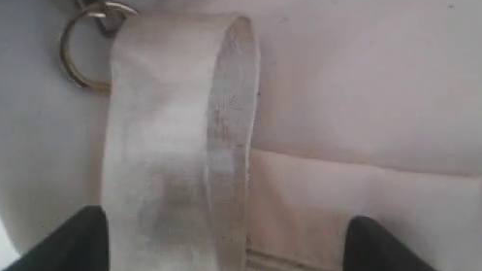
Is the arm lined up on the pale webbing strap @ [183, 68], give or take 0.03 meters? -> no
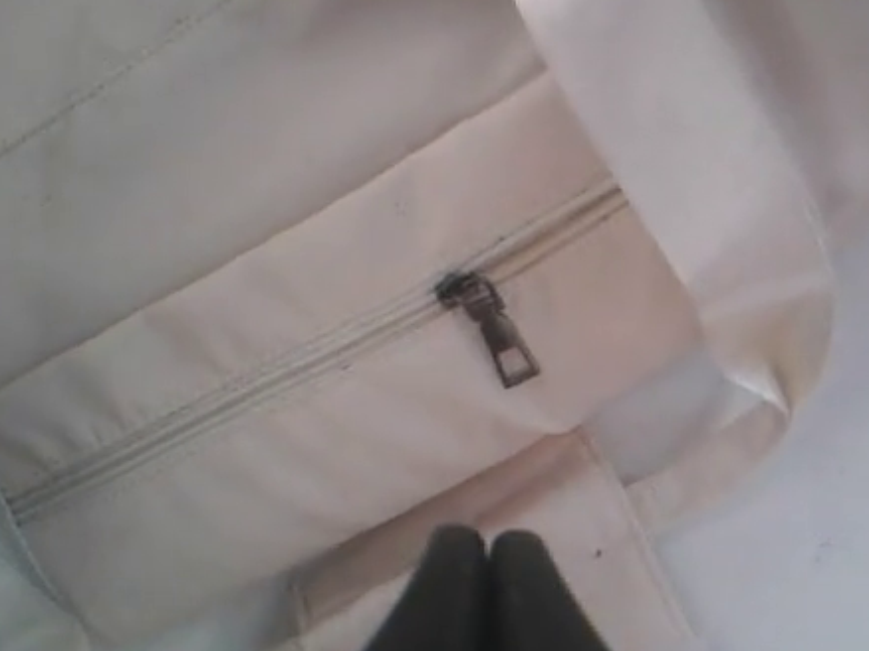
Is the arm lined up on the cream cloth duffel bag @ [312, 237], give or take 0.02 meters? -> no
